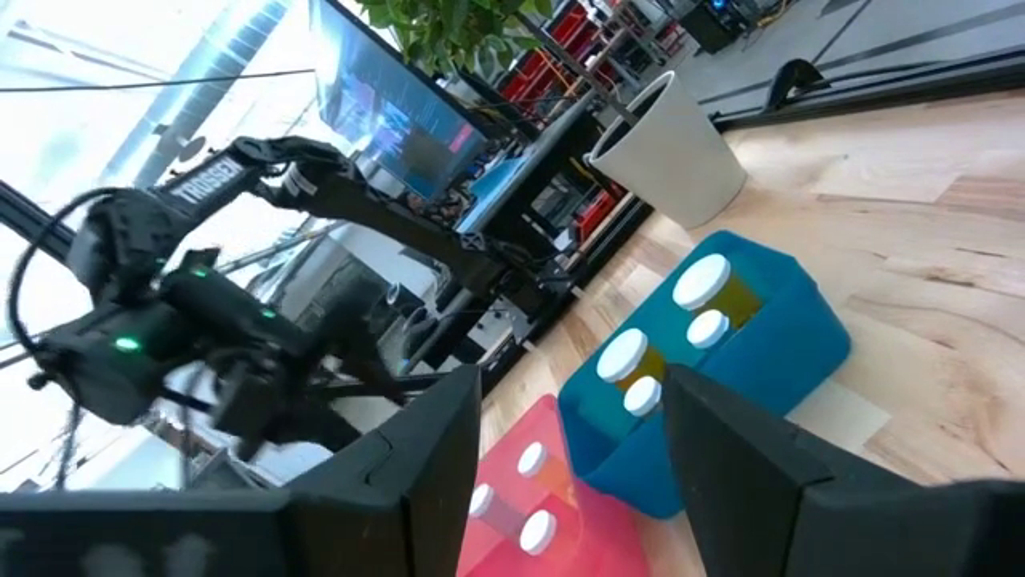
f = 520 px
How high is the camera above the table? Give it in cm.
23.8cm
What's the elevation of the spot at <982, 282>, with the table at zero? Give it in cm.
0.0cm
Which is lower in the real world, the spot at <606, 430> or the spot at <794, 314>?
the spot at <606, 430>
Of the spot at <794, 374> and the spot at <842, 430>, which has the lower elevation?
the spot at <842, 430>
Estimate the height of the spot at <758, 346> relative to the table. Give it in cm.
5.2cm
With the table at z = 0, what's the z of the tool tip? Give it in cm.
19.6cm
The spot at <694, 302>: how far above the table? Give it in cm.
6.7cm
